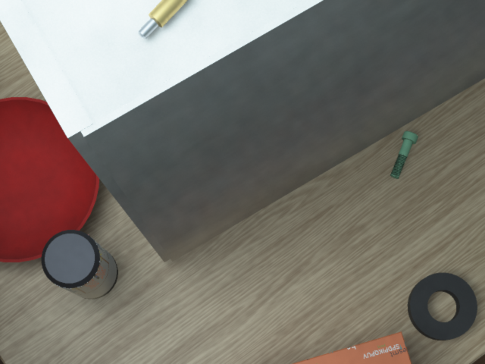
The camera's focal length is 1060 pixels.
**How far do you reckon the surface at 114,207 is from the surface at 308,47, in cm? Tell me briefly.**
Estimated: 52.0 cm.

**What's the depth of the plug near 161,16 in this frame, in cm? Answer in a sentence.**
I'd say 53.5 cm.

**how far apart the plug near 161,16 and the can near 79,265
Answer in cm. Tell me briefly.**
Around 45.4 cm.

**Distance from camera: which is greater, the surface at 234,44 or the bolt near 403,152? Tell me briefly.**
The bolt near 403,152, by depth.

**What is the depth value of the can near 79,265, in cm? Answer in a sentence.**
The can near 79,265 sits about 94.7 cm away.

**So how far away from us is the surface at 68,120 in this picture, in cm? Tell me briefly.**
Roughly 53.4 cm from the viewpoint.

**Which object, the surface at 38,139 or the surface at 51,265, has more distance to the camera? Answer in a sentence.**
The surface at 38,139 sits farther back.

